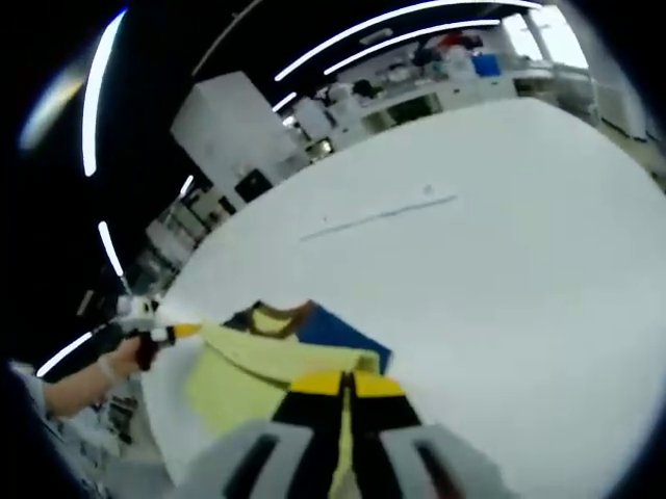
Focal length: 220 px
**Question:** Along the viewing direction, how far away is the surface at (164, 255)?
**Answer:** 4341 millimetres

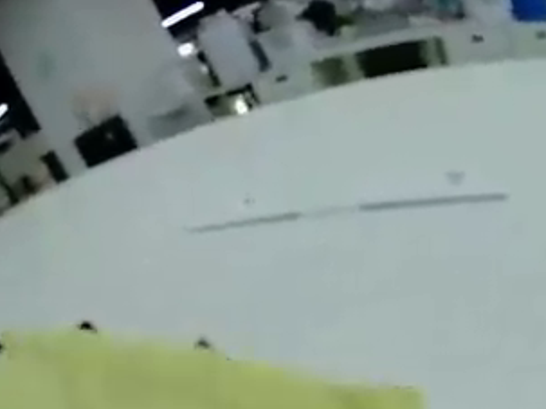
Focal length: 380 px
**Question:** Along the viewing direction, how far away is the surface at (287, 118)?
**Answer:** 733 millimetres

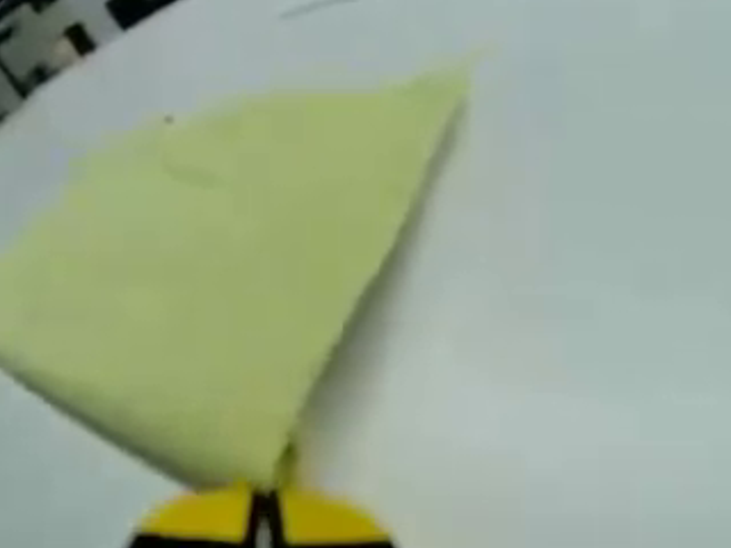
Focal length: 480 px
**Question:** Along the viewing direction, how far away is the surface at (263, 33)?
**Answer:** 462 millimetres

